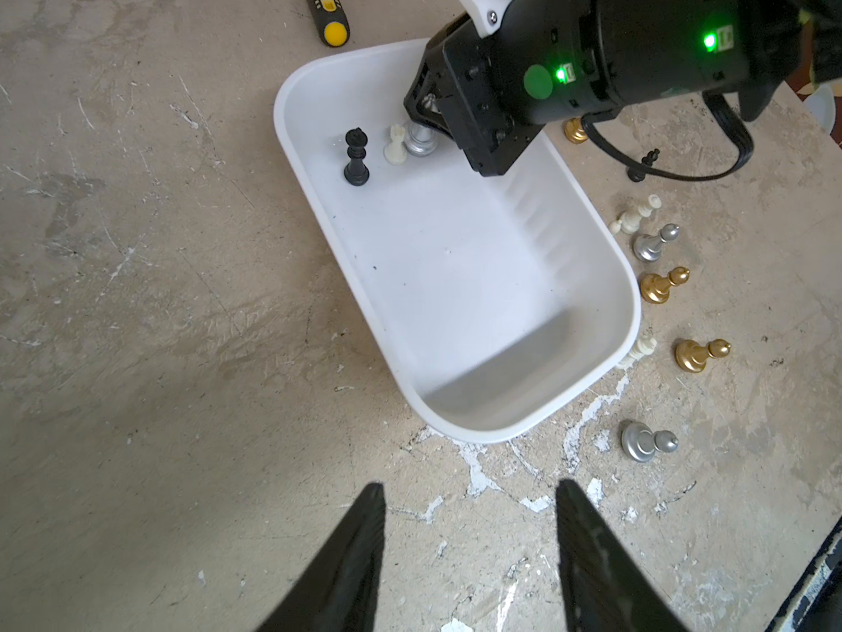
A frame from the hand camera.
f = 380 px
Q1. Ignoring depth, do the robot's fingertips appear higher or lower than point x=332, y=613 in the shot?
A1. Higher.

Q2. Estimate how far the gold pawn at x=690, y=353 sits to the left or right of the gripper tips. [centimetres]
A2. 17.2 right

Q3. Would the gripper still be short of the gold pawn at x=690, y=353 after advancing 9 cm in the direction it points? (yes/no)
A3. Yes.

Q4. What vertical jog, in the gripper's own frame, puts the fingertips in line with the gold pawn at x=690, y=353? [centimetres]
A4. 9.0 down

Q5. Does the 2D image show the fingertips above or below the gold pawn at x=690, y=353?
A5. Below.

